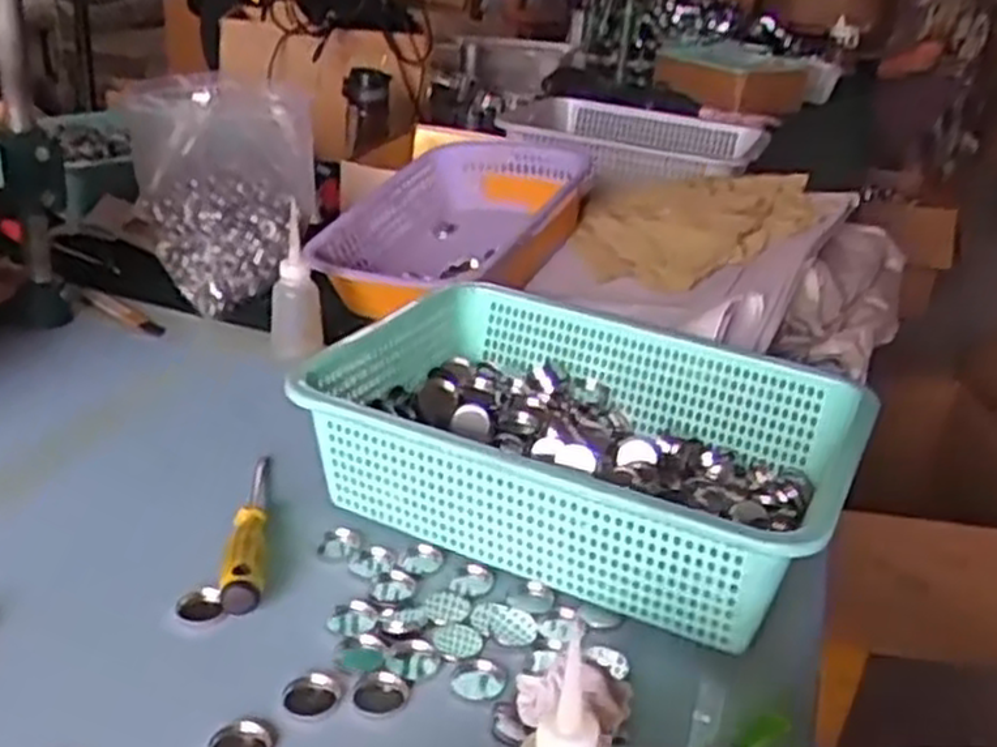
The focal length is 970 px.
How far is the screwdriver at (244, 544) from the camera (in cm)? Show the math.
Edges: (259, 459), (245, 614)
Physical size across the view ≈ 11.4 cm
Size in pixels = √((259 - 245)² + (614 - 459)²) = 156 px
Distance from the camera = focal length · physical size / size in pixels = 970 · 11.4 / 156 = 70.9 cm
